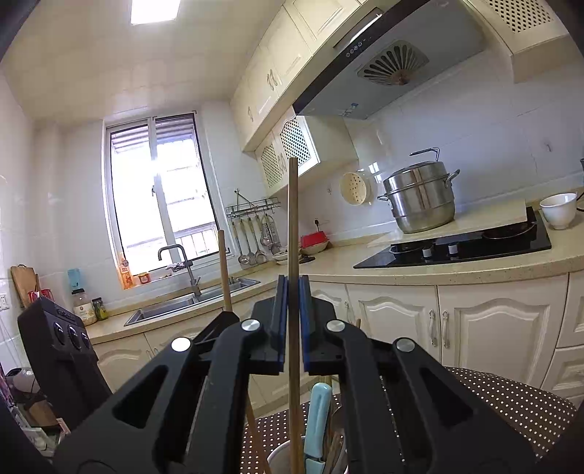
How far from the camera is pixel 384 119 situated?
44.06 inches

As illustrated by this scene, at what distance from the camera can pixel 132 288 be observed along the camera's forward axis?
1243 mm

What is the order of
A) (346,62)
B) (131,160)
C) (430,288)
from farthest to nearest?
(131,160) → (346,62) → (430,288)

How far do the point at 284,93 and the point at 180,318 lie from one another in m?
1.313

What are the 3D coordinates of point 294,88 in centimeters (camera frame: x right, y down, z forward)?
(0.7, -77.5, 110.1)

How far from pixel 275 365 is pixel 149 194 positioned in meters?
1.853

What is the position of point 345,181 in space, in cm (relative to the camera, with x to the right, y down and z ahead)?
(34.9, -29.3, 145.3)

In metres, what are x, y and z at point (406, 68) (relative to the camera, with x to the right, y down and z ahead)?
(0.495, -0.686, 0.706)

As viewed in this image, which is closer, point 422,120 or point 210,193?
point 422,120

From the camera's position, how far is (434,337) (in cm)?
53.9

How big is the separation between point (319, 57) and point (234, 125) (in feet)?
3.830

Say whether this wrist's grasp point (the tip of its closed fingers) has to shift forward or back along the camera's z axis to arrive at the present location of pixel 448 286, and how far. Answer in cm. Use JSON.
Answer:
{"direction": "forward", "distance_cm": 36.1}

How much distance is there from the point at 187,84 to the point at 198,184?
2.813 feet

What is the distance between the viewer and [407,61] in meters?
0.673

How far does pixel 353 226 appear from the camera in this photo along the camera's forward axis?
156.9cm

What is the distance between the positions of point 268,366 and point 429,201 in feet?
2.745

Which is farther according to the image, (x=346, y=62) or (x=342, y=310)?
(x=342, y=310)

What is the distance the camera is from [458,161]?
2.704 feet

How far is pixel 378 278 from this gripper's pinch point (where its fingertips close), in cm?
66.3

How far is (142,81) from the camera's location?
1.119 metres

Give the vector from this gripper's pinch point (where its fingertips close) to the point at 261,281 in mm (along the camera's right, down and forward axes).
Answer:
(-177, 278, 1096)

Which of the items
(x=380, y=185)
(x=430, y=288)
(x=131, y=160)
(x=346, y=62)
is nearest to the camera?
(x=430, y=288)

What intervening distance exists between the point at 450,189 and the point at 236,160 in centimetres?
158.5

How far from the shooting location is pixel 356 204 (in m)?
1.448

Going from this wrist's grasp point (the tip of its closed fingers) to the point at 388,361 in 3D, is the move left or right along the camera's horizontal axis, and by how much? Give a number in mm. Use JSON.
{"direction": "right", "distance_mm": 31}

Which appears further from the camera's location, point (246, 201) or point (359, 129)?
point (246, 201)

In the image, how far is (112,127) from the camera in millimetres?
1379
